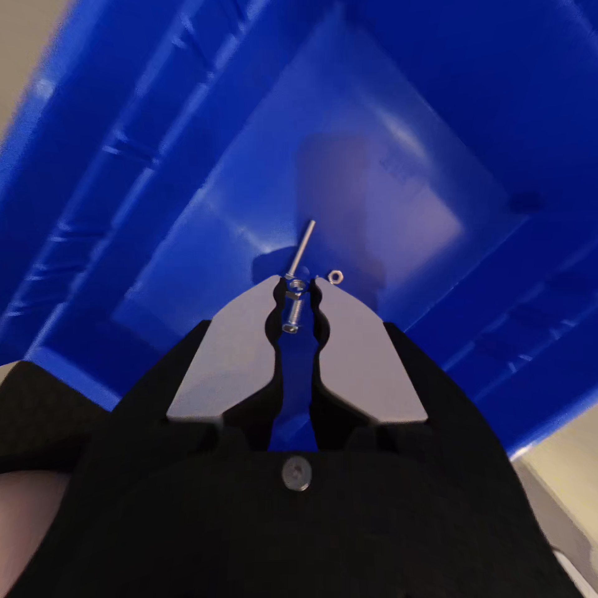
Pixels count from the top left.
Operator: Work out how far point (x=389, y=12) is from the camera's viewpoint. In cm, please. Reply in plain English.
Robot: From the viewpoint of this photo, point (x=389, y=12) is 12.7 centimeters away.
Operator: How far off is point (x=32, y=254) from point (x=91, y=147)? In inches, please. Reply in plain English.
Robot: distance from point (x=91, y=147) to point (x=32, y=254) is roughly 2.1 inches
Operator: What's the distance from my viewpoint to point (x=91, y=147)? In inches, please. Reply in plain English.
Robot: Seen from the camera, point (x=91, y=147) lies at a depth of 3.7 inches.
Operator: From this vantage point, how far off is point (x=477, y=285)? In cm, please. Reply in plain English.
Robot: Point (x=477, y=285) is at a depth of 17.0 centimeters.
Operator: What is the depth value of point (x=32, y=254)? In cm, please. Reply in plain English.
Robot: From the viewpoint of this photo, point (x=32, y=254) is 10.7 centimeters away.
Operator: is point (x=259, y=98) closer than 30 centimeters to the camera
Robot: Yes
